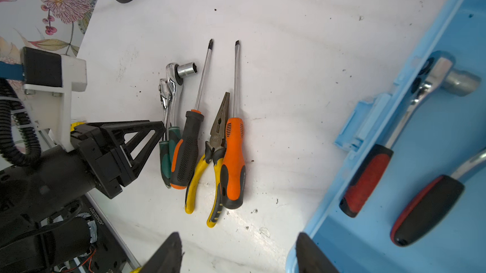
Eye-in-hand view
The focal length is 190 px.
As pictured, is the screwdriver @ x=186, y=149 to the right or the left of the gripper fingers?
left
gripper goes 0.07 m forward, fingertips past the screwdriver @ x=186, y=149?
no
